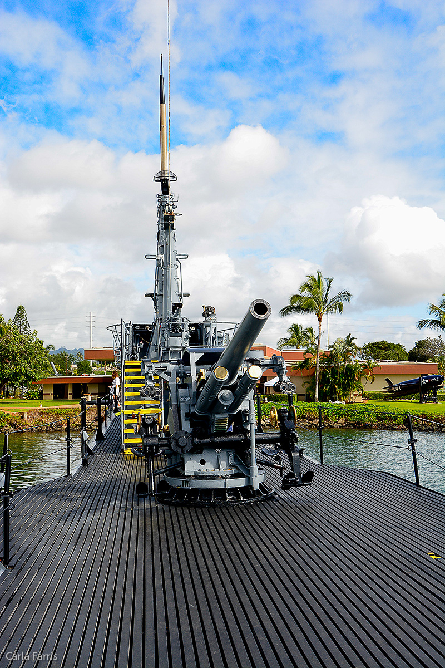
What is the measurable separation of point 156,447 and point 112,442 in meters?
6.36

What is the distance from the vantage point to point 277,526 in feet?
17.9

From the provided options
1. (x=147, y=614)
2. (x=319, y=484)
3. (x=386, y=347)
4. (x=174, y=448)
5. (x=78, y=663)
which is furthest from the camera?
(x=386, y=347)

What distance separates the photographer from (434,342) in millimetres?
59969

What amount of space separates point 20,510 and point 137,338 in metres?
11.0

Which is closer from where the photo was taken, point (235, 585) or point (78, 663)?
point (78, 663)

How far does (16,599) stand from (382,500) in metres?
4.82

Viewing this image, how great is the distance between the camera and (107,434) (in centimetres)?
1388

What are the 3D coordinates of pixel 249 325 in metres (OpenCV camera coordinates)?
(0.27, -0.08, 4.70)

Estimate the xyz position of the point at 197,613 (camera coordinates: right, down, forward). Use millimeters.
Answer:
(-188, 2075, 3473)

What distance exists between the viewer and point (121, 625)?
10.9ft

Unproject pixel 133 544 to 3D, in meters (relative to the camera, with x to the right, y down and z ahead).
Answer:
(-0.93, 2.20, 4.90)

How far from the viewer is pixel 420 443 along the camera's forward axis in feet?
61.1

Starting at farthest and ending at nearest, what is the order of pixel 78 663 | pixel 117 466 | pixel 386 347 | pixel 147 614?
1. pixel 386 347
2. pixel 117 466
3. pixel 147 614
4. pixel 78 663

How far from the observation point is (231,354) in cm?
530

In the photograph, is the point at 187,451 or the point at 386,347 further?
the point at 386,347

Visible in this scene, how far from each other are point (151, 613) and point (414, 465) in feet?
16.1

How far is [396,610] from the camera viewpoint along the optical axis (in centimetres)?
347

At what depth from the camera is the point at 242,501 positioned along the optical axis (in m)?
6.33

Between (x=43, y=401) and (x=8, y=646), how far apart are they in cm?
3640

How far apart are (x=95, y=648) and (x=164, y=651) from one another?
0.45 m

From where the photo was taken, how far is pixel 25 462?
52.5 ft

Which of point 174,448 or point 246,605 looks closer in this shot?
point 246,605
